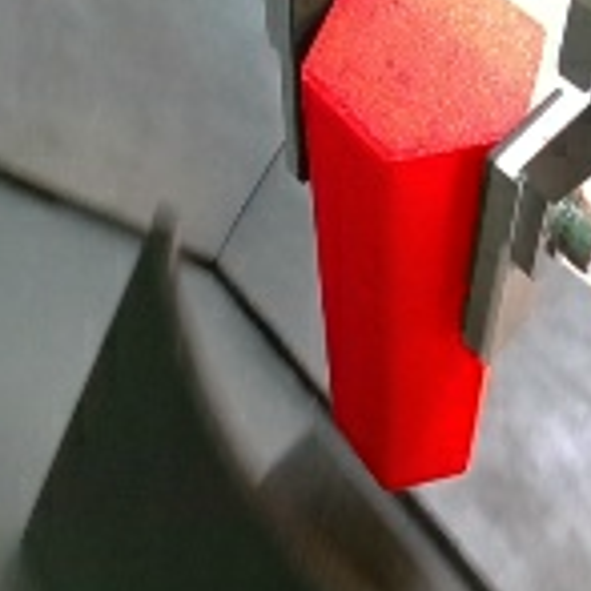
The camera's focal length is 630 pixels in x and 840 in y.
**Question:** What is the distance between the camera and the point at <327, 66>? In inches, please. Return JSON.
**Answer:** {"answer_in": 4.9}

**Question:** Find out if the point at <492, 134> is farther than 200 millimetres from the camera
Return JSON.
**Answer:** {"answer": false}

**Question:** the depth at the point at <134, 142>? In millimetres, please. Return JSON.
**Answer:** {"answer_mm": 418}

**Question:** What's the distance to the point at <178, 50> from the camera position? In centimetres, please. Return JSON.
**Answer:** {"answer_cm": 45.8}

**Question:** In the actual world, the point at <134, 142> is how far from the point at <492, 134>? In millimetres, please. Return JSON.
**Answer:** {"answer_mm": 341}

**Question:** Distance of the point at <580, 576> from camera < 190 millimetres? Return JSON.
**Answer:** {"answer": false}

